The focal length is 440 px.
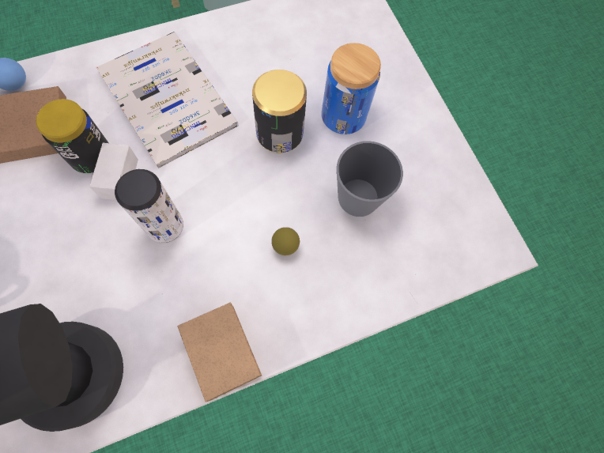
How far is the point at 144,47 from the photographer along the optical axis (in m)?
0.726

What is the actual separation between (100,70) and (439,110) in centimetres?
55.1

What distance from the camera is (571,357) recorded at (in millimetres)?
1537

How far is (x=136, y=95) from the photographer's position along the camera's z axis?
2.281ft

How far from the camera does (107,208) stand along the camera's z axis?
2.115 ft

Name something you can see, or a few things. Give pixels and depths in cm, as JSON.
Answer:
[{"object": "box", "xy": [219, 352], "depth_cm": 54.7}, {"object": "ball", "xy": [7, 74], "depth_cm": 66.4}, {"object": "jar", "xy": [350, 88], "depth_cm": 59.2}, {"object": "can", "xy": [149, 205], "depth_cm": 51.0}]

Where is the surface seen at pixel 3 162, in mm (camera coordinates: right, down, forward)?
(-442, -95, 659)

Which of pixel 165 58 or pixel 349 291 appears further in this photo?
pixel 165 58

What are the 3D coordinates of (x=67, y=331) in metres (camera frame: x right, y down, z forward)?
(-0.291, 0.131, 0.552)

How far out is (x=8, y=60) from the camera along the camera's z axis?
669 mm

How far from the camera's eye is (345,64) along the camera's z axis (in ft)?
1.935

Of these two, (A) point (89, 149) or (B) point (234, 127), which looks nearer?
(A) point (89, 149)

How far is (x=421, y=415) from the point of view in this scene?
4.771 ft

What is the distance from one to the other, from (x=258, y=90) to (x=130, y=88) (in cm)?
24.1

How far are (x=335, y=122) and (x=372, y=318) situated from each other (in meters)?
0.296

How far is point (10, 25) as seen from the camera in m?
1.892

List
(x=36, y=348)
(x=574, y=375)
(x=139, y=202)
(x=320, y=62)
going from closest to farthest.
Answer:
(x=36, y=348)
(x=139, y=202)
(x=320, y=62)
(x=574, y=375)

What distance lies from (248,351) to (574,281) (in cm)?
152.4
